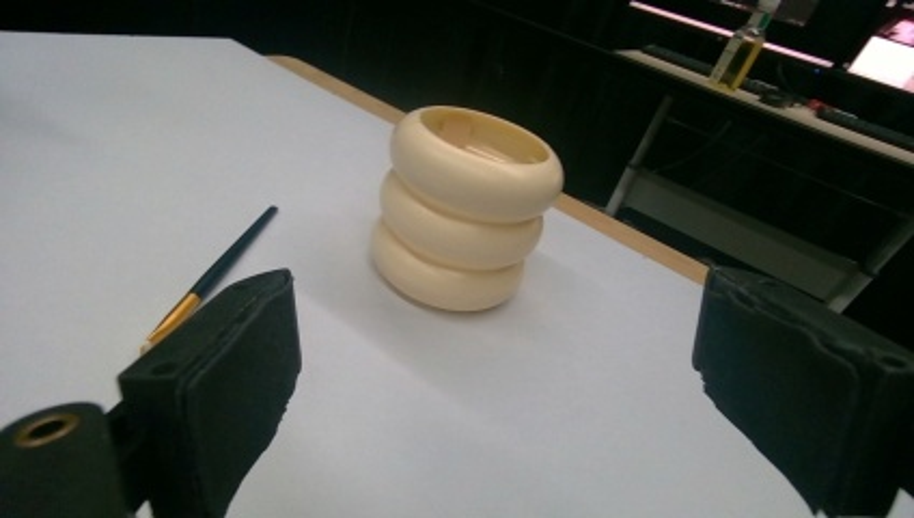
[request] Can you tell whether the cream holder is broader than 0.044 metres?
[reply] yes
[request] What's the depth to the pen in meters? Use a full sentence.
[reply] In camera coordinates, the pen has a depth of 0.247 metres.
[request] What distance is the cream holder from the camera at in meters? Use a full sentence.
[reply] The depth of the cream holder is 0.238 metres.
